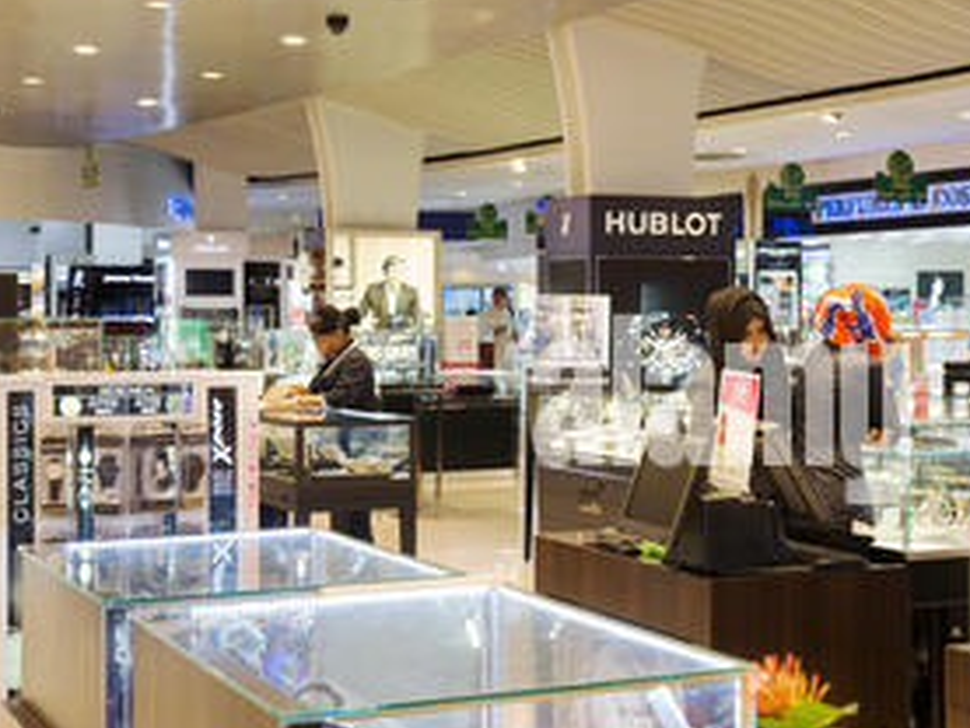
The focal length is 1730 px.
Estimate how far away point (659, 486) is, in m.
5.12
